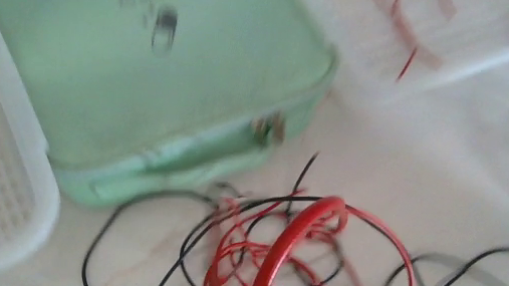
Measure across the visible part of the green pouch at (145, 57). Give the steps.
True size ~ 22.6 cm
Endpoints: (29, 97), (301, 4)
Apparent size = sqrt((301 - 29)**2 + (97 - 4)**2) = 287 px
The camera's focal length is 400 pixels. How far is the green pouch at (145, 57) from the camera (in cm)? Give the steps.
Distance = focal length * true size / apparent size = 400 * 22.6 / 287 = 31.5 cm
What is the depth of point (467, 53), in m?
0.44
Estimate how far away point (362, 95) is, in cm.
30.6
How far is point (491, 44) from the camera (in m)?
0.45
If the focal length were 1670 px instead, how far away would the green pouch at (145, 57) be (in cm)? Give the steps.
Distance = focal length * true size / apparent size = 1670 * 22.6 / 287 = 131.5 cm
